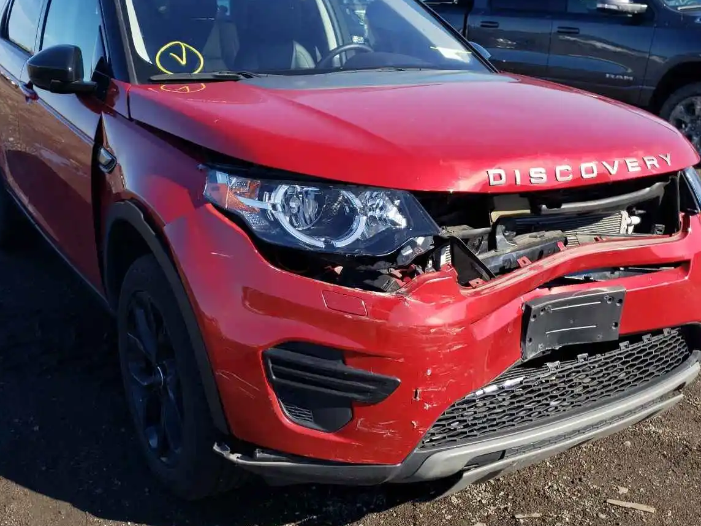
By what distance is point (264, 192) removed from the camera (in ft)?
6.86

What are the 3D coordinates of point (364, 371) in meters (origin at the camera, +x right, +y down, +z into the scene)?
(0.03, 0.28, 2.00)

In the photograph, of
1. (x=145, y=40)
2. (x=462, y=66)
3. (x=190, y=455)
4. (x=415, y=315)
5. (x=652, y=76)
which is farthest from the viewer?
(x=652, y=76)

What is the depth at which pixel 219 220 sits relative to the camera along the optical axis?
83.4 inches

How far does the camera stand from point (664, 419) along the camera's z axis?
128 inches

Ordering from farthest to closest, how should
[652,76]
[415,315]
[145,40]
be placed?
[652,76], [145,40], [415,315]

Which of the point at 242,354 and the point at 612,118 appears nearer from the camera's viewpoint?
the point at 242,354

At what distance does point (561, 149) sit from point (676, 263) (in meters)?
0.60

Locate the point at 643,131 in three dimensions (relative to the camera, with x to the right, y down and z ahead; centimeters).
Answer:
(95, -43, 251)

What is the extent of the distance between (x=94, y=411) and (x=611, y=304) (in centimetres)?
208

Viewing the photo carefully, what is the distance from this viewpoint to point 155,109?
2481 mm

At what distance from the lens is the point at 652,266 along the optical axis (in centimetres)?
243

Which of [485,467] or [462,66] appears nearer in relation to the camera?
[485,467]

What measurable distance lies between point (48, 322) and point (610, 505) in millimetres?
2783

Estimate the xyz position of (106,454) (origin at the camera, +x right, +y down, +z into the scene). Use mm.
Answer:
(-902, 707, 2901)

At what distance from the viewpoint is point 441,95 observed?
2677 mm

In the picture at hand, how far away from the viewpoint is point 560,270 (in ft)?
7.18

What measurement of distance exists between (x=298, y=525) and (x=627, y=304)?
126 centimetres

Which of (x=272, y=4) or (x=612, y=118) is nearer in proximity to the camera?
(x=612, y=118)

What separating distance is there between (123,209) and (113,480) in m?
0.96

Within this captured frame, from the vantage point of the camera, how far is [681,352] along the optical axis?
261 centimetres

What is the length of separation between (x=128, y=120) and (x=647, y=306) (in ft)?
5.88

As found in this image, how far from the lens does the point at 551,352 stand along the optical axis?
2261 millimetres
